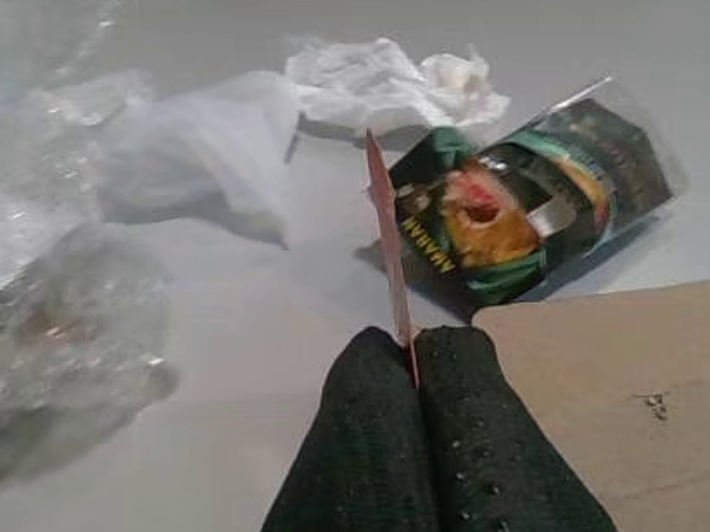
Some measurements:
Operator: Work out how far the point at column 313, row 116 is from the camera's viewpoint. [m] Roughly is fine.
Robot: 0.29 meters.
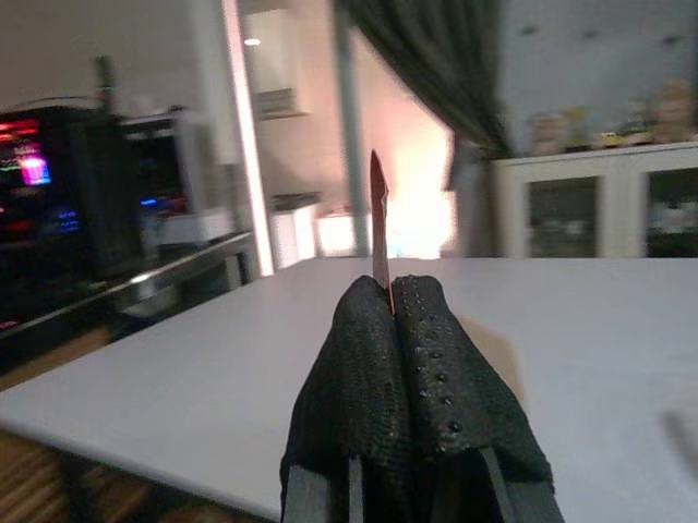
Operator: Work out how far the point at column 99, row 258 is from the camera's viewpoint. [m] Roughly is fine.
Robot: 0.92 meters.
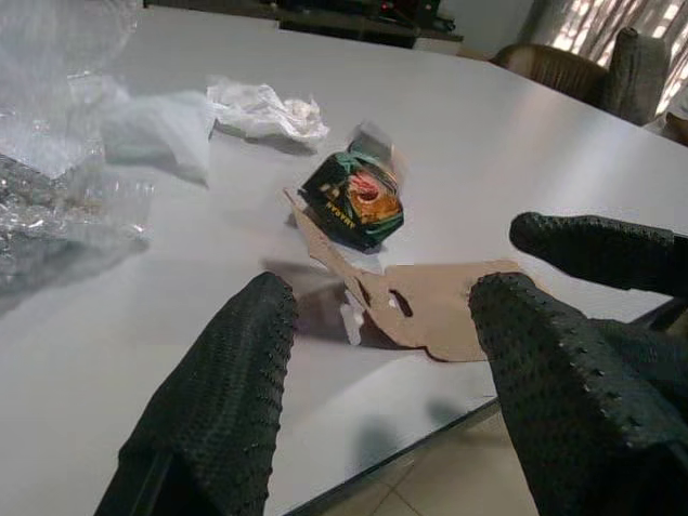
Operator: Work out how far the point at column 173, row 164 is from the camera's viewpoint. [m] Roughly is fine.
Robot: 0.25 meters.
